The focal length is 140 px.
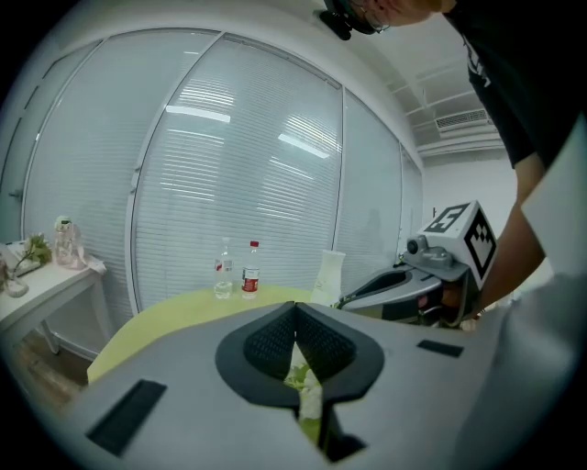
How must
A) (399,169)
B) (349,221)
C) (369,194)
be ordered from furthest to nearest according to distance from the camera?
(399,169) → (369,194) → (349,221)

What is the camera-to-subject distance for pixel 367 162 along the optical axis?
1.05 meters

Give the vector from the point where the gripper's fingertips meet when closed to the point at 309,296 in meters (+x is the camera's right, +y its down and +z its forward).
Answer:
(0.071, 0.247, 0.510)

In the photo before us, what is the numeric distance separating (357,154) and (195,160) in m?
1.12

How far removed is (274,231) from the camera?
2.388 feet

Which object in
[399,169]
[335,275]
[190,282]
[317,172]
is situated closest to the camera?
[335,275]

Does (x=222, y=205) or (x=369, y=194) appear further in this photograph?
(x=369, y=194)

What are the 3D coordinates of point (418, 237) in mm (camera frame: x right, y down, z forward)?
(157, 4, 137)

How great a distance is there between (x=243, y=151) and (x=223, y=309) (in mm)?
700

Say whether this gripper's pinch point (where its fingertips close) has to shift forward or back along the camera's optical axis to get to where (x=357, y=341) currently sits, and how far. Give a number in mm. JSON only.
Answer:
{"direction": "back", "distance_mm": 58}

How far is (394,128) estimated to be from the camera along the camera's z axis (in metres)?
1.33

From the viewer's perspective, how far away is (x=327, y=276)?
1.424 ft

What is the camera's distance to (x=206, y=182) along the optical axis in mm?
548

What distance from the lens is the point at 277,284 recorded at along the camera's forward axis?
2.473 feet

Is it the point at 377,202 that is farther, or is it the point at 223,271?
the point at 377,202

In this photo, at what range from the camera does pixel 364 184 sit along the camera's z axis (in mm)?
1037

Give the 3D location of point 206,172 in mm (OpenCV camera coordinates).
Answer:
(-392, -282, 542)

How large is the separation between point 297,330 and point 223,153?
736 mm

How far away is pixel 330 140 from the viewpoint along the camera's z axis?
0.85 m

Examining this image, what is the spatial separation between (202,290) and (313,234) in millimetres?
651

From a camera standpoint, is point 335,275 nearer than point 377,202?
Yes

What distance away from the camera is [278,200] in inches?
28.40

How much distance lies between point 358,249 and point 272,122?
1064 mm

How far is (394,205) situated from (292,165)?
1.28 metres

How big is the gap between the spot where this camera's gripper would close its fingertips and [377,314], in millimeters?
72

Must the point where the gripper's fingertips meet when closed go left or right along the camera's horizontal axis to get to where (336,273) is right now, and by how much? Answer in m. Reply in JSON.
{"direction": "right", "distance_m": 0.133}

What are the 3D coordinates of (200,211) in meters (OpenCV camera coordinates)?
(-0.414, -0.099, 0.549)
